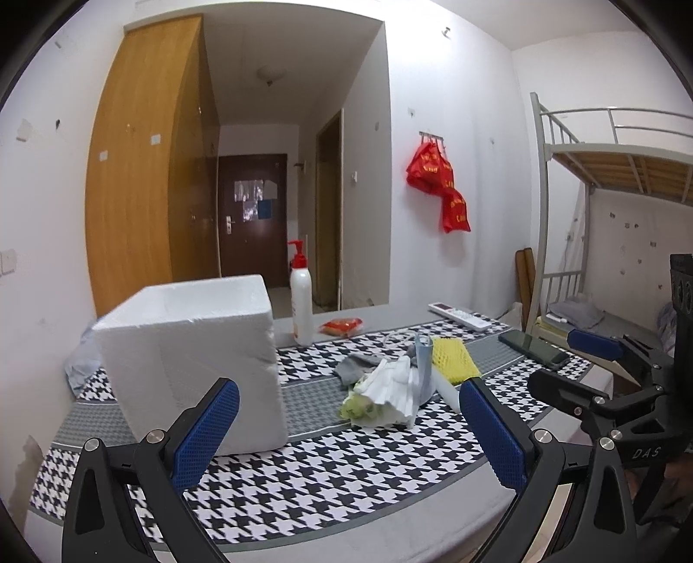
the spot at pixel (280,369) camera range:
42 centimetres.
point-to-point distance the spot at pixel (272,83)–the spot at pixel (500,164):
241 centimetres.
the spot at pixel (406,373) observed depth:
35 centimetres.
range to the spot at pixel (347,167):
202 centimetres.
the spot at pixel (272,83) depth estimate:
206 centimetres.
